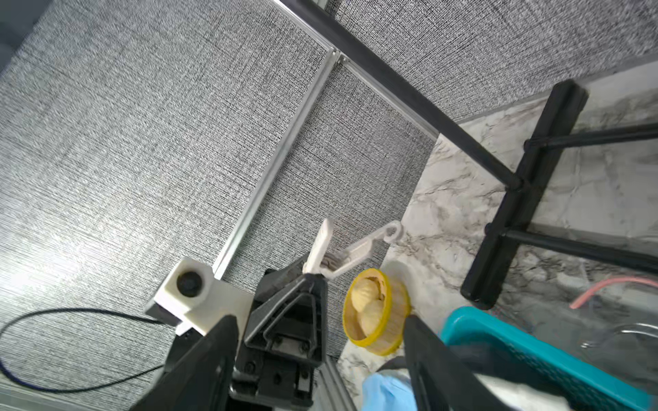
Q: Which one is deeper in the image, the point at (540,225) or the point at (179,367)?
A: The point at (540,225).
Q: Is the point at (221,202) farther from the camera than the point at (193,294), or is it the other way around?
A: It's the point at (221,202).
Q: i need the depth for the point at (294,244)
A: 64.9 cm from the camera.
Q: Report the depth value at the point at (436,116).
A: Looks like 32.9 cm.
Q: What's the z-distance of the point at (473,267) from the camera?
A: That's 37.9 cm.
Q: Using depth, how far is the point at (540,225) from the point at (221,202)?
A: It's about 64.3 cm.
